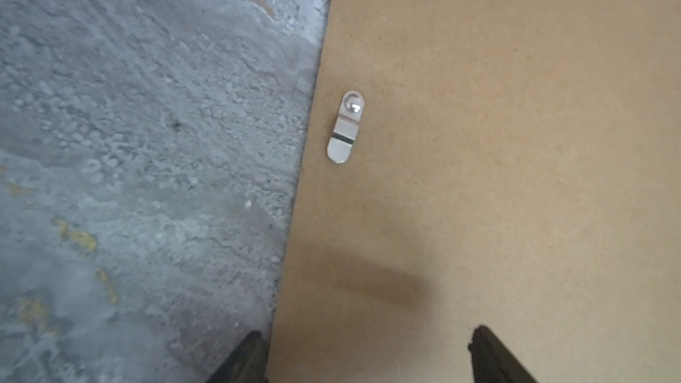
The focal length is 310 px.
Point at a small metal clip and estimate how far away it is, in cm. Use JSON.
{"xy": [351, 108], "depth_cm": 10.5}
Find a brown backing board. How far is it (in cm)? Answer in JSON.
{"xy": [571, 192], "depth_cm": 12.1}
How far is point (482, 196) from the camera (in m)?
0.113
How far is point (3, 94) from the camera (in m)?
0.078
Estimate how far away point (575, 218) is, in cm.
12.1
